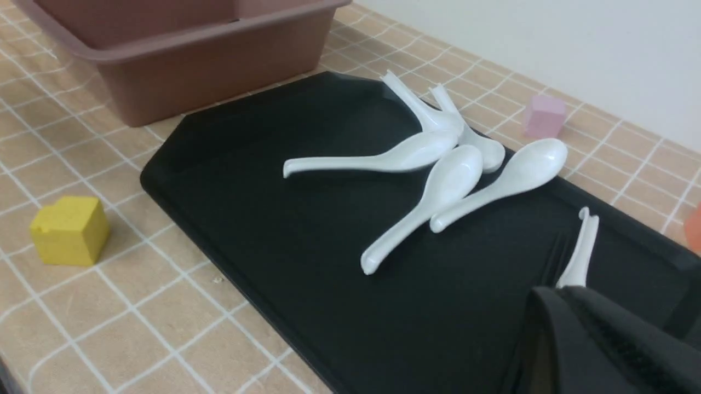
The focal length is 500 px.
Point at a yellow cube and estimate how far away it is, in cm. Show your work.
Position in the image: (69, 230)
Edges: (68, 265), (70, 196)
Apparent size = √((70 - 68)² + (265 - 196)²) = 69 px
Actual size ≈ 4.7 cm
Depth = focal length · actual size / apparent size = 500 · 4.7 / 69 = 34.1 cm
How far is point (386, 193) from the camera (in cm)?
42.5
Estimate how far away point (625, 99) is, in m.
0.564
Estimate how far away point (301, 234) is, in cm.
38.4
